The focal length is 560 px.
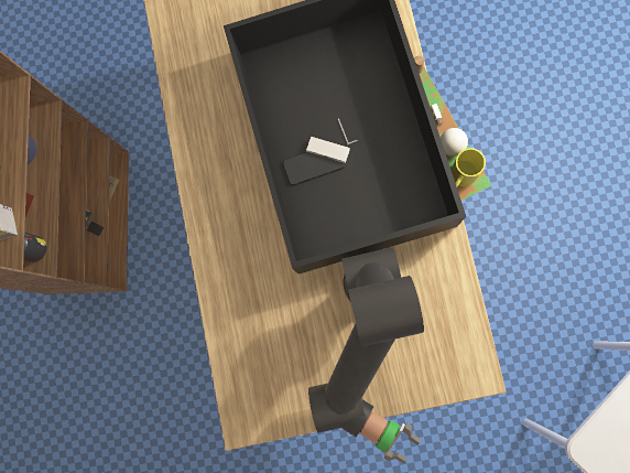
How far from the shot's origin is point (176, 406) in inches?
81.34

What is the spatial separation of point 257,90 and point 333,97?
0.194m

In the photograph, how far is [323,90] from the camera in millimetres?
1425

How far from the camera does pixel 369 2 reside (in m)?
1.404

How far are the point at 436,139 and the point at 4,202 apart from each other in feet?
3.796

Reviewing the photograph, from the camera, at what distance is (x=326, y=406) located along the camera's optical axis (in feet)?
3.814

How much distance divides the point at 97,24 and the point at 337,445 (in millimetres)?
1936

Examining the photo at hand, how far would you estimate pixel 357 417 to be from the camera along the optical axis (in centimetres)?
116.1

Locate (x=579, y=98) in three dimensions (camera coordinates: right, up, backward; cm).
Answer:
(101.2, 52.4, -214.3)

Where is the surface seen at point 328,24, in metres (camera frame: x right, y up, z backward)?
(0.036, 0.534, -1.447)

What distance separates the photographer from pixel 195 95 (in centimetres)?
145.5

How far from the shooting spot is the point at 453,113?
7.135 feet

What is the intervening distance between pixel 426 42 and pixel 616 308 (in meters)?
1.237

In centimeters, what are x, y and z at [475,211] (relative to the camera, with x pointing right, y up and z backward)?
(60.5, 9.4, -210.1)

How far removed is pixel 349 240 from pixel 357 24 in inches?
21.87

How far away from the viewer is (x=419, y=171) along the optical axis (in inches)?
53.87

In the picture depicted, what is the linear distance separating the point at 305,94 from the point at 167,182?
3.217 feet

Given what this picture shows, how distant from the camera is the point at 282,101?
1.429 m
